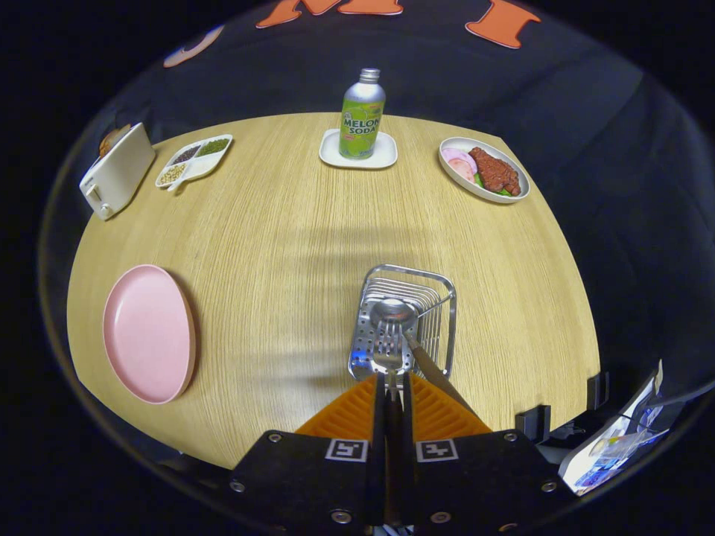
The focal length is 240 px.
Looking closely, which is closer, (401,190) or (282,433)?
(282,433)

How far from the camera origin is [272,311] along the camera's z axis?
263mm

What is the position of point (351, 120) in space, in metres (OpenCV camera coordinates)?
(-0.020, -0.255, 0.305)

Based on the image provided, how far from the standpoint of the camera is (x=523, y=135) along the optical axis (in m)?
0.518

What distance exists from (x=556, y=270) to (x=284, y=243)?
433mm

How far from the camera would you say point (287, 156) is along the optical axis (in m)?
0.401

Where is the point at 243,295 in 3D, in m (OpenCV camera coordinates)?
(-0.138, 0.036, 0.270)

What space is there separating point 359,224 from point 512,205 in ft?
0.970

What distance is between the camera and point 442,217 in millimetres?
344

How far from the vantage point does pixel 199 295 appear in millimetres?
264

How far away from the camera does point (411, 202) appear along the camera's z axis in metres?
0.354

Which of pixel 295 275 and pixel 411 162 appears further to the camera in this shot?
pixel 411 162

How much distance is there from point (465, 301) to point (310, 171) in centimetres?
33.4

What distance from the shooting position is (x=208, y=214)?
32.6 centimetres

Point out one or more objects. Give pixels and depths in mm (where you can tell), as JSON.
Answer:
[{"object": "spoon", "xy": [393, 313], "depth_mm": 243}, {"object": "round wooden worktop", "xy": [285, 246], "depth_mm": 306}, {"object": "fork", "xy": [387, 351]}, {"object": "small white coaster tray", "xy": [383, 156], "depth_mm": 401}, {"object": "oval white dish", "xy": [453, 149], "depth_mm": 414}, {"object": "pink plate", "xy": [147, 333]}]

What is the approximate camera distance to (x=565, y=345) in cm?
24.9

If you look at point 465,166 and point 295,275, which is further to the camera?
point 465,166

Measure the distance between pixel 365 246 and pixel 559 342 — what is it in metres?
0.331
